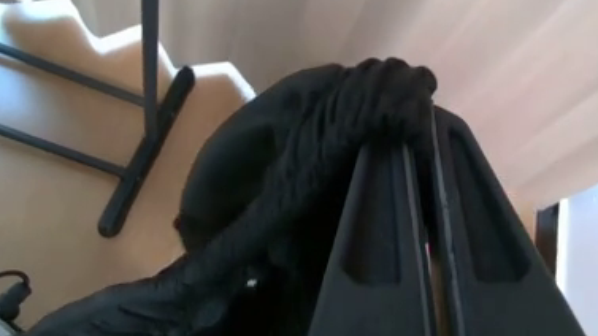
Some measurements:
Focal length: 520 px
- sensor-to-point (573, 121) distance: 98.1 centimetres
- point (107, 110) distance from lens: 115.0 centimetres
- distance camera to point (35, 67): 115.1 centimetres
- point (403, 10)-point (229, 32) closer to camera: point (403, 10)
